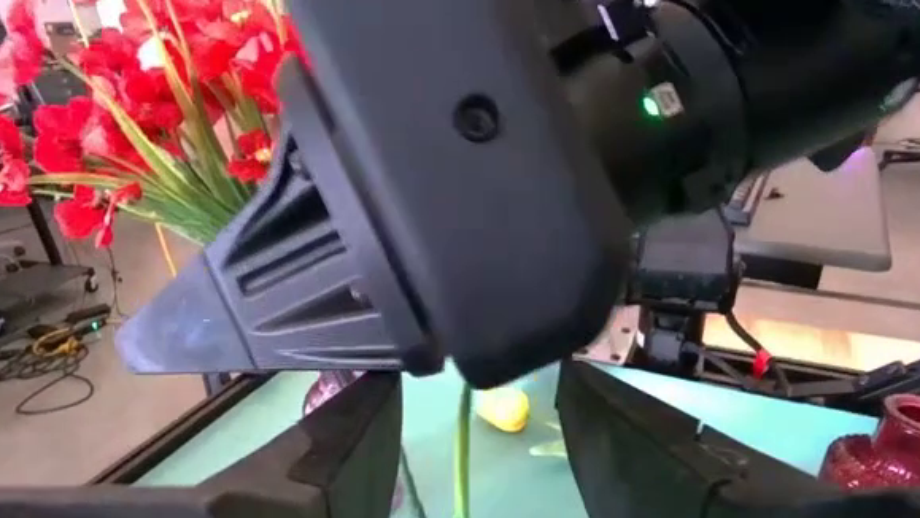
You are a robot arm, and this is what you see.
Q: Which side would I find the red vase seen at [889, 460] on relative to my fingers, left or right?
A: Right.
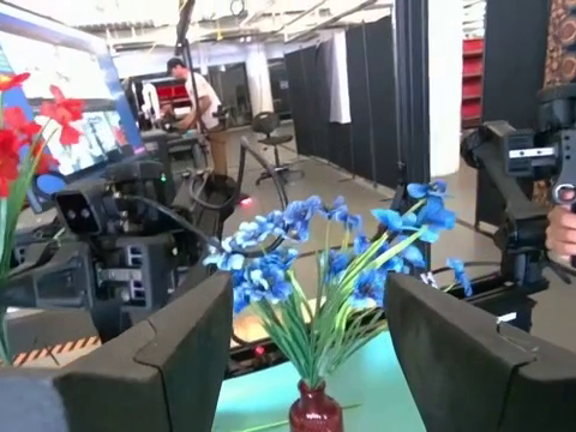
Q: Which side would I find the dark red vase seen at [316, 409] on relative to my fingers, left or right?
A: Right.
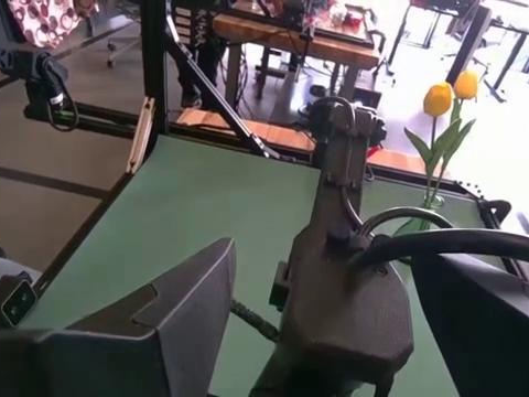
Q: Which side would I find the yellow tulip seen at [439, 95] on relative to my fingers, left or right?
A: Right.
